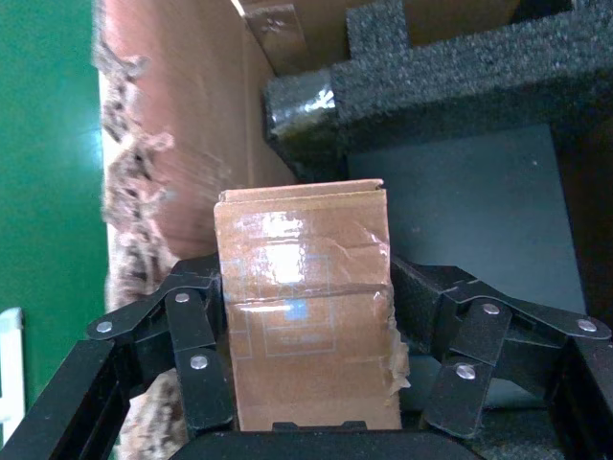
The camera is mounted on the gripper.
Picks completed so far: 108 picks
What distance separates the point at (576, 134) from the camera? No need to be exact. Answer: around 14 inches
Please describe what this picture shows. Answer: A black two-fingered gripper holds a small, taped cardboard box above a larger open cardboard box containing dark foam pieces and a flat dark panel, with a green surface visible to the left.
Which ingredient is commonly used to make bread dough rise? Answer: Yeast
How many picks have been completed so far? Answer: A total of 108 picks have been completed so far.
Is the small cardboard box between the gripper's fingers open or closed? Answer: The small cardboard box is closed.
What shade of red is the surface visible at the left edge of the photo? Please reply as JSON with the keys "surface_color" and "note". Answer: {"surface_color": "green", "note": "The surface at the left edge is green, not red."}
